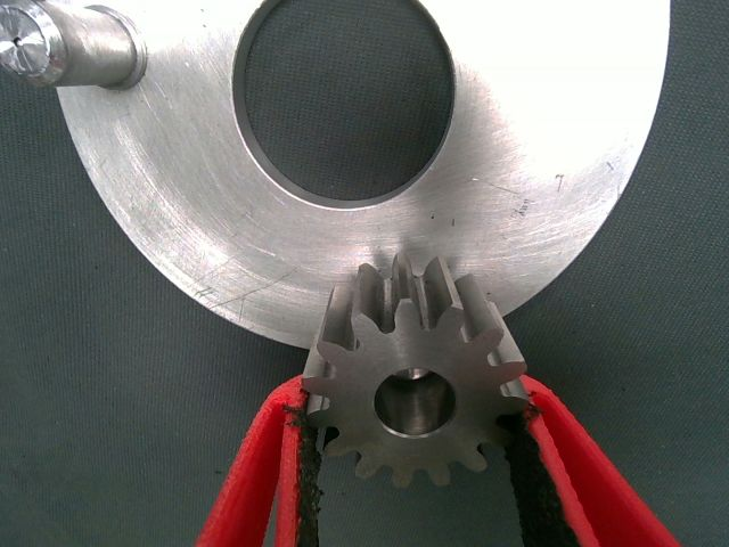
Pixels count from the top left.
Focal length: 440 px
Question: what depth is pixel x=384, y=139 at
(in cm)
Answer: 10.8 cm

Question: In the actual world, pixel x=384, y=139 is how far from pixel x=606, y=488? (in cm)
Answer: 8.5 cm

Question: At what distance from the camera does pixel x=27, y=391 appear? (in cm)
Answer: 15.3 cm

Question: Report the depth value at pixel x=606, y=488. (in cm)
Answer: 6.5 cm

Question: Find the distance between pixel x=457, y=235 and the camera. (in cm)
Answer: 11.2 cm

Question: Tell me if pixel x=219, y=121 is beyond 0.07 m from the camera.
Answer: Yes

